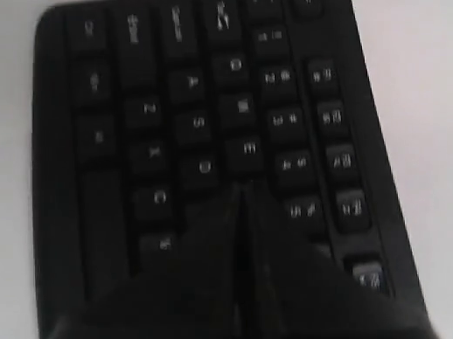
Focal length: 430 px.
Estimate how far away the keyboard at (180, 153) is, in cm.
17.6
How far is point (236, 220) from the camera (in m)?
0.094
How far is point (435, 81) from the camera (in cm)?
20.0
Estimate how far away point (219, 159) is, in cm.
17.2
